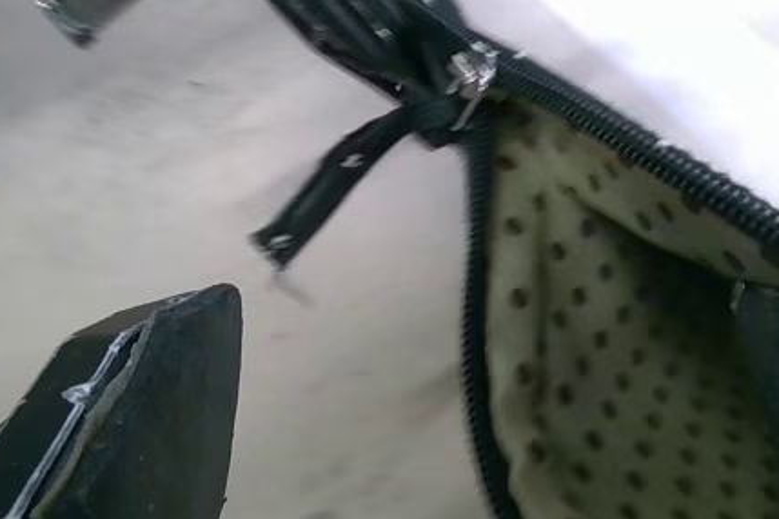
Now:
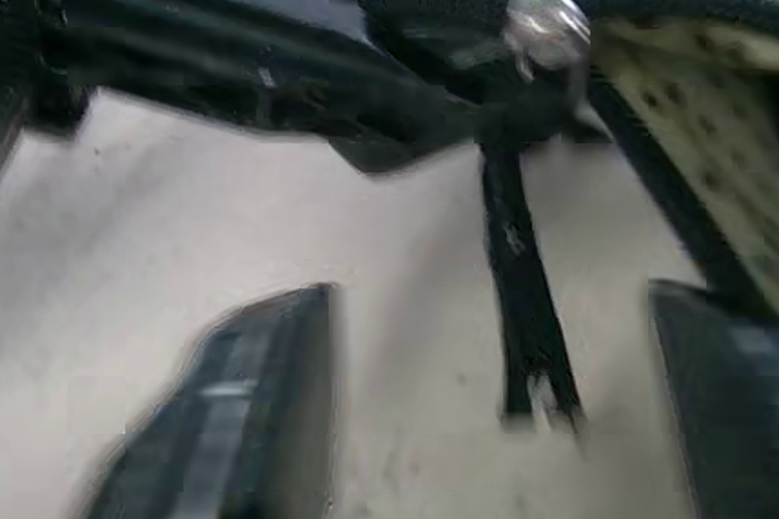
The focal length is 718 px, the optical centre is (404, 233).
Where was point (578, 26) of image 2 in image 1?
moved
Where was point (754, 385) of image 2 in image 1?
on the gripper
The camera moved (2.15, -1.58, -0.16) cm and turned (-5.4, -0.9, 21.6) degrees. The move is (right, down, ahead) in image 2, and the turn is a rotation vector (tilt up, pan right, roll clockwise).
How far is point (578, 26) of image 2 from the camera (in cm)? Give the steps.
In image 1: it moved, so can't triangulate
Depth by eye ≈ 9.5 cm
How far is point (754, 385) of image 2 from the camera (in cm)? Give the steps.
In image 1: it moves with the camera, so can't triangulate
Depth by eye ≈ 6.8 cm
